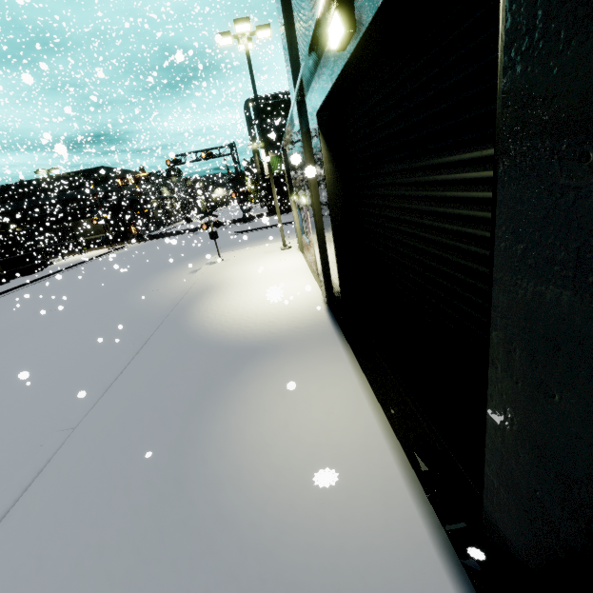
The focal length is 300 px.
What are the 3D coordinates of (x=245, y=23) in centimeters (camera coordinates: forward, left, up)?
(1279, 217, 1141)

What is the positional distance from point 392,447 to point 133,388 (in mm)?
4990

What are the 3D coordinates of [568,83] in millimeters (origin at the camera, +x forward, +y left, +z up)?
(1122, -987, 774)

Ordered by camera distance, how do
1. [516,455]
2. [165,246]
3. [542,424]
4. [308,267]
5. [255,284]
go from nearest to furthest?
[542,424] < [516,455] < [255,284] < [308,267] < [165,246]

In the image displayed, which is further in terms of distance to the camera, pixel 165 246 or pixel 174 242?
pixel 165 246

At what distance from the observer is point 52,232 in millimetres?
42752

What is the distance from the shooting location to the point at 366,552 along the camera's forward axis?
2.73 metres

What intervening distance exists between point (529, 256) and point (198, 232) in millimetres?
41388

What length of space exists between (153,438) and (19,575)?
1.81 m

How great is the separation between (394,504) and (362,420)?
1.19m

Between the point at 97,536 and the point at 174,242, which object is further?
the point at 174,242

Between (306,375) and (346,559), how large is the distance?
2.89 m

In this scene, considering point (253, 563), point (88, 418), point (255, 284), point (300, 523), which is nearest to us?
point (253, 563)

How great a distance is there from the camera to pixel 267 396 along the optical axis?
5049 millimetres

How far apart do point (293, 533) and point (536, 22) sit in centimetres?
396

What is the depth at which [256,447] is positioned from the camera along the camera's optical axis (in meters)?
4.08

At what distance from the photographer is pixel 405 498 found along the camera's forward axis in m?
3.12

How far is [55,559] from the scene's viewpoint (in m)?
3.14

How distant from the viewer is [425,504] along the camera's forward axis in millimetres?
3029

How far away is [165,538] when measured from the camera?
10.4ft

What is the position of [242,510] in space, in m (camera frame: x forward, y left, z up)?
(3.29, 0.60, -2.33)

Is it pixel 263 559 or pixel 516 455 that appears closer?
pixel 516 455

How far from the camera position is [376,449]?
3.72 metres
